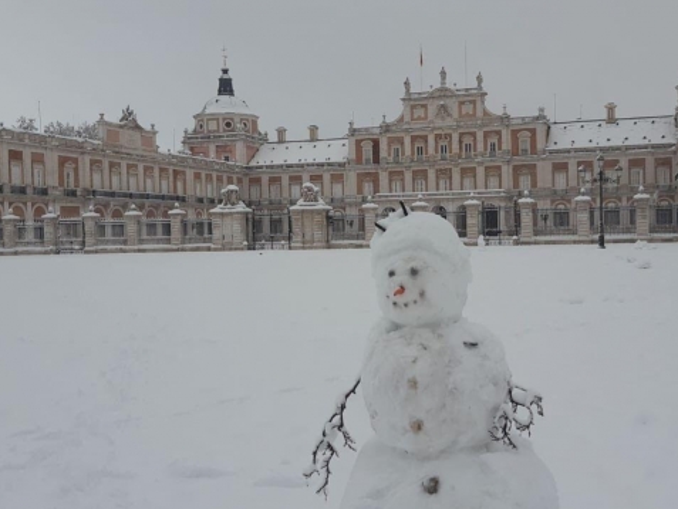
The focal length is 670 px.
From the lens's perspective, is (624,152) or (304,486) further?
(624,152)

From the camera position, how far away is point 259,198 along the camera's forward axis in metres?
67.6

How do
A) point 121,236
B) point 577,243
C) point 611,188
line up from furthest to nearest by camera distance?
point 611,188 > point 121,236 > point 577,243

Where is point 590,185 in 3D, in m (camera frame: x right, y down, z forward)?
(21.15, -5.80, 54.88)

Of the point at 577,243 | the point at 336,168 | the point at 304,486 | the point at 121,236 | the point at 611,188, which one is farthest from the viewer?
the point at 336,168

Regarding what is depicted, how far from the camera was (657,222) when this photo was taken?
3482cm

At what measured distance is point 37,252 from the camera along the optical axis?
116 feet

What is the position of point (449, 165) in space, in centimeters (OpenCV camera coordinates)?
(1023, -818, 6067)

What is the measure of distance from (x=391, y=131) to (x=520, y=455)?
203 feet

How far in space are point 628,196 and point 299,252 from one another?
122 feet

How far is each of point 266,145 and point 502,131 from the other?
25.3 metres

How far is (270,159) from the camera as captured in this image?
6897 cm

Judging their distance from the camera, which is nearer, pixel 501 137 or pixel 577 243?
pixel 577 243

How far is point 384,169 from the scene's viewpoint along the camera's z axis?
6295cm

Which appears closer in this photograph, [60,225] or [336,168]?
[60,225]

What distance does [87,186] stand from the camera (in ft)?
169

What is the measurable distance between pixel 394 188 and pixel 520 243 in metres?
30.5

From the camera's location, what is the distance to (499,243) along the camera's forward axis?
34421 millimetres

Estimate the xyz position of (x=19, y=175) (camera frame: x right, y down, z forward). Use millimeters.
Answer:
(-22192, -5507, 47301)

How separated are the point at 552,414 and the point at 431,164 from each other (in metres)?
57.8

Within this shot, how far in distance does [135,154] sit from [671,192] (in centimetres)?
4489

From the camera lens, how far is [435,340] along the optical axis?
2373 millimetres

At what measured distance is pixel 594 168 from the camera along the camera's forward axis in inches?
2253
